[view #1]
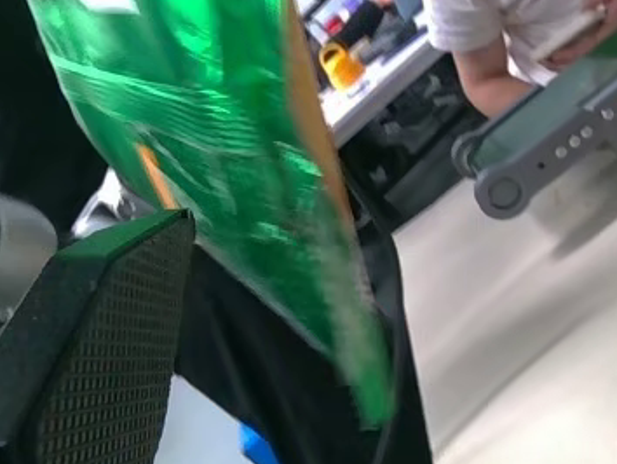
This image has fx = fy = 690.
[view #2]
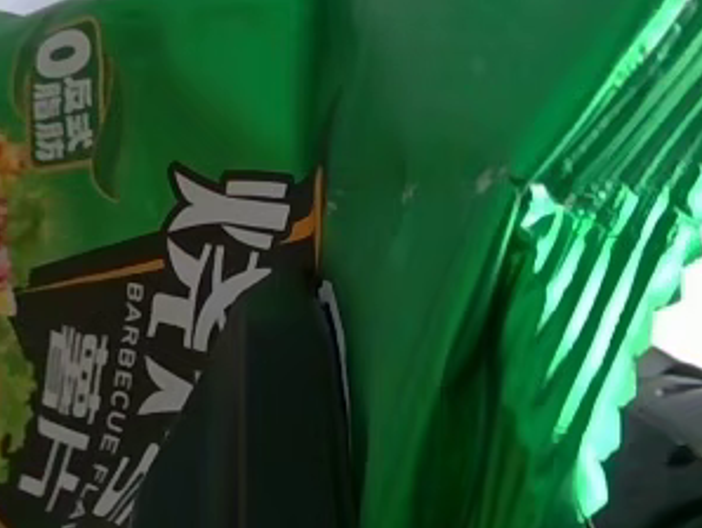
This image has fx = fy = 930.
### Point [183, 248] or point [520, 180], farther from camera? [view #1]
Point [520, 180] is deeper.

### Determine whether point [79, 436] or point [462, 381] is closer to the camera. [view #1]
Point [79, 436].

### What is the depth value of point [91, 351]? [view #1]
Depth: 7.0 cm.

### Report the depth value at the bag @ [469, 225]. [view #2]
6.7 cm.

